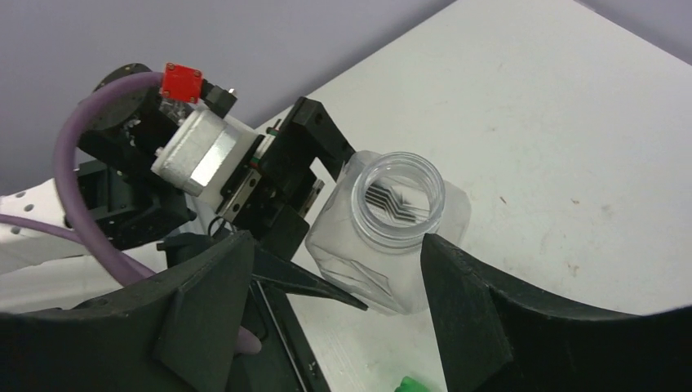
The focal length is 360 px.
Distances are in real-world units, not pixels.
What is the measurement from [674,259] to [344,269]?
1.530 ft

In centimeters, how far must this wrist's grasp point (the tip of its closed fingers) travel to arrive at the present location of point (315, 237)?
4.8

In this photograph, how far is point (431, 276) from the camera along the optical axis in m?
0.134

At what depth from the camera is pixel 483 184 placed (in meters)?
0.530

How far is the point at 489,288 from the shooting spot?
85mm

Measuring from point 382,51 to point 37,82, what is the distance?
0.557 meters

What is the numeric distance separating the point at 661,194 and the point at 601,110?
5.84 inches

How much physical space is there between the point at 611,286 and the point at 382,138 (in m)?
0.384

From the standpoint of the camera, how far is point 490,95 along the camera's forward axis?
1.947ft

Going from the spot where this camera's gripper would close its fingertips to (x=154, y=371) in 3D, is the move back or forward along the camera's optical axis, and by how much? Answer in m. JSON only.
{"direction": "back", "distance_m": 0.077}

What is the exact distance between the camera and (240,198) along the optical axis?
0.235 metres

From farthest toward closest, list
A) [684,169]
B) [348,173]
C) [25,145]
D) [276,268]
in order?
[25,145], [684,169], [276,268], [348,173]

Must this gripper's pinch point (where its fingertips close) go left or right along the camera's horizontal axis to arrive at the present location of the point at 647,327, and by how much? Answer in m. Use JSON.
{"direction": "right", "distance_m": 0.040}

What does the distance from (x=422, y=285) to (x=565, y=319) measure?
0.403 ft

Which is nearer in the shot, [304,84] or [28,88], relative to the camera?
[28,88]

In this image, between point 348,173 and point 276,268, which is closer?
point 348,173

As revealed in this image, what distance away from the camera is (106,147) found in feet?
0.778

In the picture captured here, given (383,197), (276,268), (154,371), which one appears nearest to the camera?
(154,371)

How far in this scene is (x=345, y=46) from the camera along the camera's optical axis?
680 mm

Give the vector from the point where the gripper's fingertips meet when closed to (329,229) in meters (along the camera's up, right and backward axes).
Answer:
(0.000, -0.004, -0.040)

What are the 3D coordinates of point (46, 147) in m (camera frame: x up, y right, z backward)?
(0.075, -0.460, -0.543)

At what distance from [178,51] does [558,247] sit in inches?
24.08

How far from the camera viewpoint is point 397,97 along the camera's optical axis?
0.642 m

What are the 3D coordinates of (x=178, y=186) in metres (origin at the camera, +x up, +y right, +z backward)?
(0.005, -0.086, -0.183)

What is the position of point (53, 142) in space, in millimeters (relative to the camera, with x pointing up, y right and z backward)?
(82, -450, -542)

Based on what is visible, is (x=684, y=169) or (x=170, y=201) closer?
(x=170, y=201)

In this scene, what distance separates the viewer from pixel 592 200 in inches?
18.86
